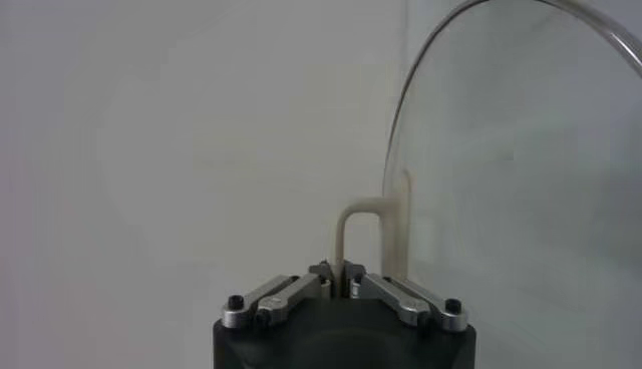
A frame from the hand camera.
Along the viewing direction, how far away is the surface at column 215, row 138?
51.7 cm
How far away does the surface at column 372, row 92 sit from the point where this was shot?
51.8 cm
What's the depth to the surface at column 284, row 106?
52.0 cm
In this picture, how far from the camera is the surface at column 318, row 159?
52.3 cm
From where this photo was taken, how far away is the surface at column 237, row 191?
52.2 cm
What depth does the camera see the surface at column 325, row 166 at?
52.4 cm
